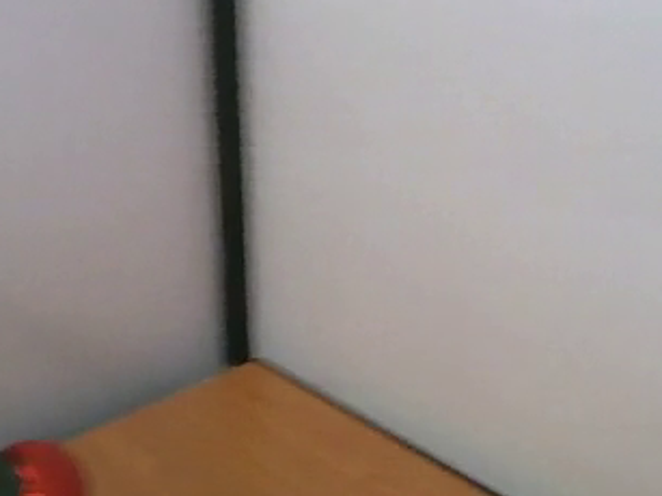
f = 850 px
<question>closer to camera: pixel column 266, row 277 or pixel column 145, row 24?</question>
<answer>pixel column 145, row 24</answer>
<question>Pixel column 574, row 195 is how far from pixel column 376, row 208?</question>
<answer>roughly 8.0 inches</answer>
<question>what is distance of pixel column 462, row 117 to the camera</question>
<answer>roughly 28.3 inches</answer>
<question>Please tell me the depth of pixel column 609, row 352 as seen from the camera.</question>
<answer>roughly 26.6 inches</answer>
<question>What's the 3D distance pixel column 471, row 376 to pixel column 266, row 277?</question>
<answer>roughly 11.2 inches</answer>
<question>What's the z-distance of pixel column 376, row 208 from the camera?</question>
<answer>roughly 32.1 inches</answer>
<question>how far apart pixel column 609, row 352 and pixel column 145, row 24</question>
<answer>roughly 20.3 inches</answer>
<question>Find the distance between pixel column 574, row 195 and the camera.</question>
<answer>roughly 26.2 inches</answer>
